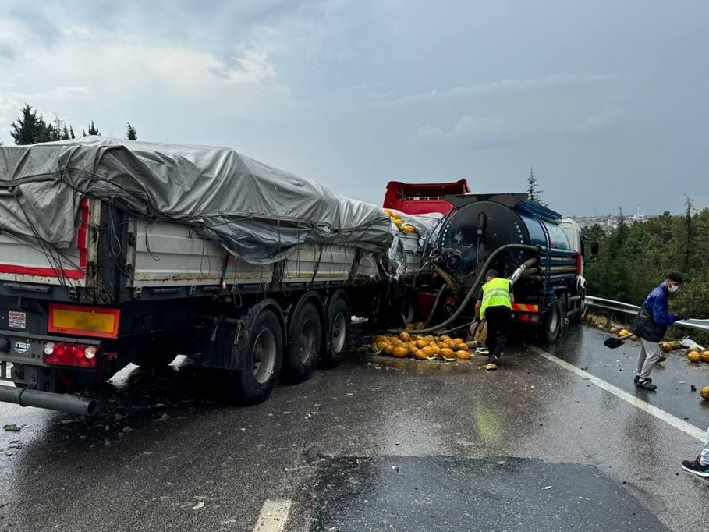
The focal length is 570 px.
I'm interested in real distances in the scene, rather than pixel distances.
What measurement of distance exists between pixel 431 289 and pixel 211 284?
699 centimetres

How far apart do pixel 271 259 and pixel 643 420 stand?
165 inches

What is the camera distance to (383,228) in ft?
29.3

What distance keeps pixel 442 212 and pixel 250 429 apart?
8.78 meters

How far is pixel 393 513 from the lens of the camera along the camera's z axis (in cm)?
371

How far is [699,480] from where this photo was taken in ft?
14.4

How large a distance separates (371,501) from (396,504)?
17 cm

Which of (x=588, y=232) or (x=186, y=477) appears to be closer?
(x=186, y=477)

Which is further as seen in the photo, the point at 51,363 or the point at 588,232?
the point at 588,232

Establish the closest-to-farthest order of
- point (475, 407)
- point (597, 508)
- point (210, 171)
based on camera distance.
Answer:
point (597, 508) < point (210, 171) < point (475, 407)

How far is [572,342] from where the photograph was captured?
11.2 metres

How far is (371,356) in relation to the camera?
9.24 m

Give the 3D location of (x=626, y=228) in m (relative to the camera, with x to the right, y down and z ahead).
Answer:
(32.21, -4.48, 67.80)

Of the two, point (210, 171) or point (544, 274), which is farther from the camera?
point (544, 274)

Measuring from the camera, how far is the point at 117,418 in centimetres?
559

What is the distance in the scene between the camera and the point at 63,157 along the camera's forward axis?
4059 mm

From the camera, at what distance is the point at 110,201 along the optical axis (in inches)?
160

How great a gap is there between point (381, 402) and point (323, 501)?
2585mm

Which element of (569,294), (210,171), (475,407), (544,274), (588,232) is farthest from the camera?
(588,232)

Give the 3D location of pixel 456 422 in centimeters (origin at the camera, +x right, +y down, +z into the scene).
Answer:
(103, 157, 573)

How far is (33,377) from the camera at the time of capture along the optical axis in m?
4.40

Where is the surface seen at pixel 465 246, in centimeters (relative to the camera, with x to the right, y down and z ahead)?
(212, -37, 1091)

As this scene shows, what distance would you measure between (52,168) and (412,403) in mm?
4297
